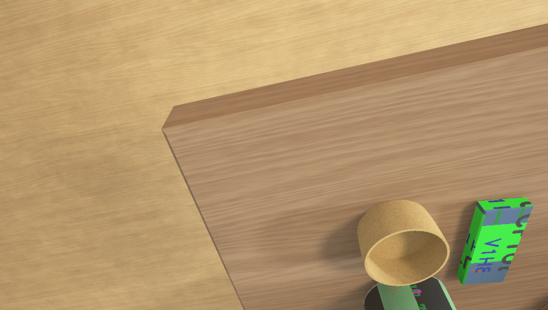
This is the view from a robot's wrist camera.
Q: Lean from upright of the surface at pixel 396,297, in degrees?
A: 0°
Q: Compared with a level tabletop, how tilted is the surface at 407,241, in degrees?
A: 0°
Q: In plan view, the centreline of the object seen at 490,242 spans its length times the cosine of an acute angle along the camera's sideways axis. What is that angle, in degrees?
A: 84°
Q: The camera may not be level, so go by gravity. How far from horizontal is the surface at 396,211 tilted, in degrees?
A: 87°
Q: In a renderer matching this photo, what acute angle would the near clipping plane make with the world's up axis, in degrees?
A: 57°
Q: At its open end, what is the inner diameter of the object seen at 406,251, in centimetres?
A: 4.1 cm
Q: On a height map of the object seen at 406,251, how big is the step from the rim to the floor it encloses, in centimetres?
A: 1.7 cm
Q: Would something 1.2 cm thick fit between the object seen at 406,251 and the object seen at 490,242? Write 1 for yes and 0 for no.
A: 1
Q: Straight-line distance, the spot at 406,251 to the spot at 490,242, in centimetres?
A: 4.5 cm
